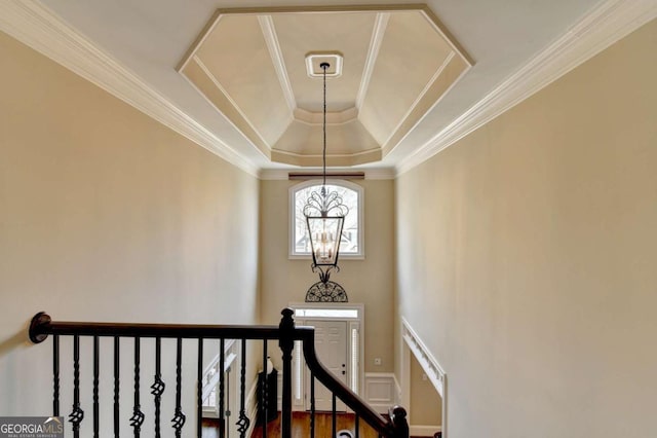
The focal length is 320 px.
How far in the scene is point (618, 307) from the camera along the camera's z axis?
1421 millimetres

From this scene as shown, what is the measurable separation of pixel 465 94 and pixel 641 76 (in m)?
1.24

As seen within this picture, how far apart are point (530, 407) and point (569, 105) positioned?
1.83 metres

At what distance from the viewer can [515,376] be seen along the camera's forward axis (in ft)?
7.33

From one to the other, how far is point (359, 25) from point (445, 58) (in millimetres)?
919

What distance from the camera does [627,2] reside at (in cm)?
134

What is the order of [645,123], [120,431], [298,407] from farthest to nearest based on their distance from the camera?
[298,407] > [120,431] > [645,123]

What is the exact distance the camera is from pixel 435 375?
3965 mm

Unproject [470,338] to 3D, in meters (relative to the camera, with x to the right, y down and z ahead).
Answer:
(1.30, 1.09, 2.97)

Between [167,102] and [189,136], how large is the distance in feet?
1.93

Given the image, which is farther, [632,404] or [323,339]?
[323,339]

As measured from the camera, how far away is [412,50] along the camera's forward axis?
2760mm

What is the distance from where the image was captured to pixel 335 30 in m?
2.96

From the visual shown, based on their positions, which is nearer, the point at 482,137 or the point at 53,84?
the point at 53,84

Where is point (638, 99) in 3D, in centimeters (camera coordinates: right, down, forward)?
(128, -49, 134)

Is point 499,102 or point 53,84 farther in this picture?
point 499,102

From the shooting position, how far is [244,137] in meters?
3.88

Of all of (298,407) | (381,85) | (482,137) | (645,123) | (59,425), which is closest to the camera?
(645,123)

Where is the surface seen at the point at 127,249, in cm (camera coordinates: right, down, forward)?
(-142, 21, 230)

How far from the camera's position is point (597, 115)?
1539mm

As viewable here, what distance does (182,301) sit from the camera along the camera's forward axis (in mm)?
3148

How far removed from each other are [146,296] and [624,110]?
3.11 m

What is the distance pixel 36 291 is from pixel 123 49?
140 cm
